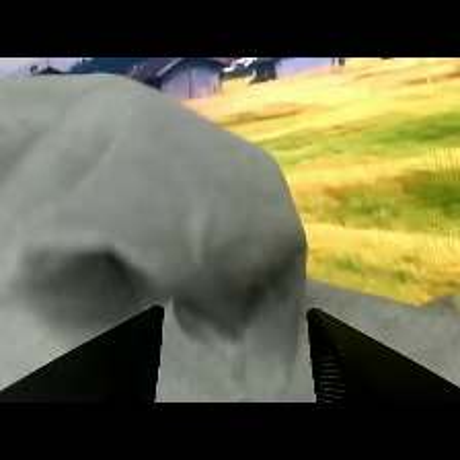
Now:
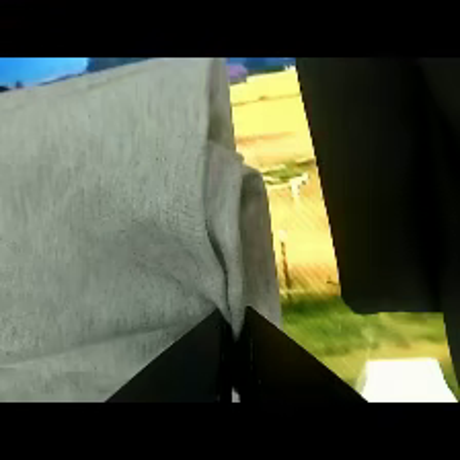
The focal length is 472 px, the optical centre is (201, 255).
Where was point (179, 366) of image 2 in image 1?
on the gripper
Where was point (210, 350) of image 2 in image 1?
on the gripper
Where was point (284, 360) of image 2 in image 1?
on the gripper
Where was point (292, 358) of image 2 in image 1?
on the gripper
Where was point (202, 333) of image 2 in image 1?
on the gripper
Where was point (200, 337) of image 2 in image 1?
on the gripper
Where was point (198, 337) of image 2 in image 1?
on the gripper
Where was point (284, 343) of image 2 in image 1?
on the gripper
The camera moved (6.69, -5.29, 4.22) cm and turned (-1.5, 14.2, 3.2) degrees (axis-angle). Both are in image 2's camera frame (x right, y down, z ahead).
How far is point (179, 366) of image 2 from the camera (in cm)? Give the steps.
Match in image 1: it moves with the camera, so can't triangulate
Estimated depth ≈ 11.9 cm
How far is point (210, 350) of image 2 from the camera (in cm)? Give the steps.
Match in image 1: it moves with the camera, so can't triangulate
Estimated depth ≈ 13.3 cm
